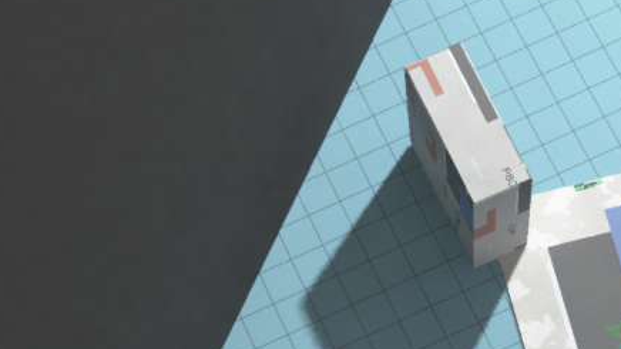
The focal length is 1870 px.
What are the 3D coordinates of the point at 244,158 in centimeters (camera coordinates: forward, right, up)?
(79.4, -2.8, 0.7)

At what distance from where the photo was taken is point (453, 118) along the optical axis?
0.821 m

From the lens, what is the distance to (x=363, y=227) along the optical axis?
0.903 m

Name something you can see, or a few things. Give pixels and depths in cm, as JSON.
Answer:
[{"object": "box", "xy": [467, 155], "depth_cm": 81.4}]

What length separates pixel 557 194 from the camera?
899 mm

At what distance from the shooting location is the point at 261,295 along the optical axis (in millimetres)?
894

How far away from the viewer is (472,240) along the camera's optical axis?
0.853m

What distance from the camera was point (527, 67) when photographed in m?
0.925

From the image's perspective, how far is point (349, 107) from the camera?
0.926 metres

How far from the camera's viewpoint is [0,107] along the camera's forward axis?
52.8 centimetres

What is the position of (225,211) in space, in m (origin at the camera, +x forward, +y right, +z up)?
(0.798, -0.036, -0.016)
